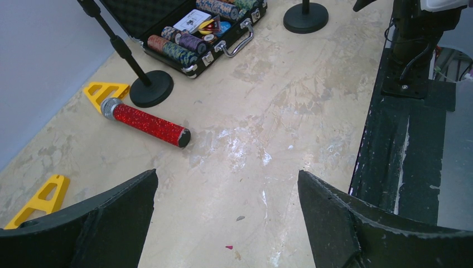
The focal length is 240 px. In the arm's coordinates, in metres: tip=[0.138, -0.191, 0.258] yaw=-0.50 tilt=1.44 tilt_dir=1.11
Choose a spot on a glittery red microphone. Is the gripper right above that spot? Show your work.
Glittery red microphone: pixel (169, 132)
Where the gripper would land: (271, 245)
Error right in the picture: about -0.175 m
Error up in the picture: about 0.197 m
Picture right, in the arm's axes = (cos(yaw), sin(yaw)) = (cos(-0.50), sin(-0.50)) = (0.878, -0.479)
Picture up, in the arm's axes = (-sin(yaw), cos(yaw)) = (0.479, 0.878)
Move = error right * picture right + error up * picture up = -0.175 * (0.878, -0.479) + 0.197 * (0.479, 0.878) = (-0.059, 0.257) m
New position = tip + move = (0.138, -0.191) + (-0.059, 0.257) = (0.079, 0.066) m
Distance to move = sqrt((-0.059)^2 + 0.257^2) = 0.264 m
Lined up (within 0.02 m)? 0.264 >= 0.02, so no
